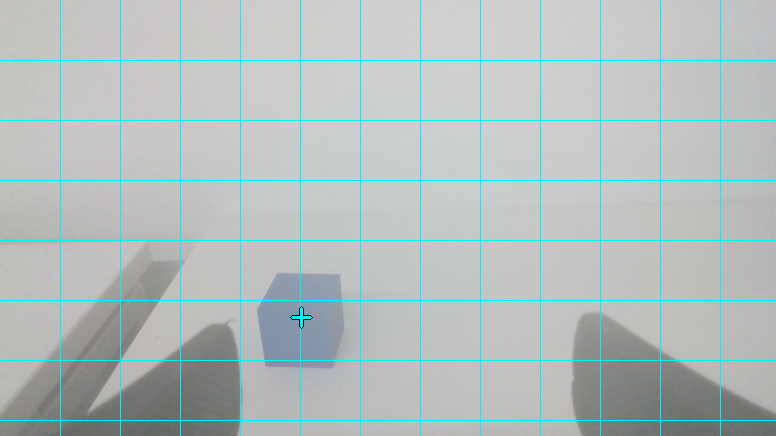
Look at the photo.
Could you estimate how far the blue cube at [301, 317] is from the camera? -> 384 millimetres
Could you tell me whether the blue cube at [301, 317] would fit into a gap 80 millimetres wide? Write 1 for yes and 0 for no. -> 1
